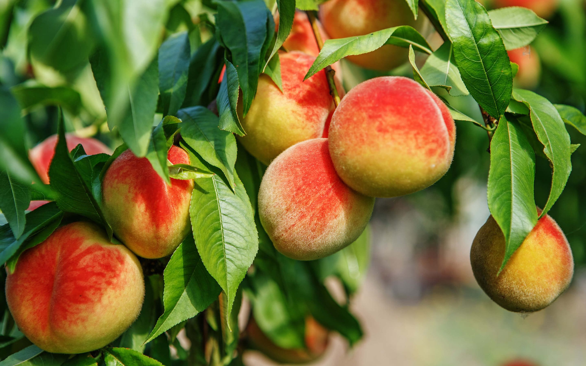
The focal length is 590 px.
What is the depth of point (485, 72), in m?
0.351
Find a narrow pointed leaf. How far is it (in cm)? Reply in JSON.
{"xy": [511, 184], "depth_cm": 33.2}
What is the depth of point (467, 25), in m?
0.349
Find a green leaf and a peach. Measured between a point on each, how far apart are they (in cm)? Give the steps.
Green leaf: at (222, 229), depth ≈ 34.1 cm
Peach: at (75, 290), depth ≈ 33.2 cm
Gap in the image plane ≈ 8.8 cm
Depth gap = 34.1 - 33.2 = 0.9 cm
Distance = √(gap in the image plane² + depth gap²) = √(8.8² + 0.9²) = 8.8 cm
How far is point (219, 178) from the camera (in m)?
0.354
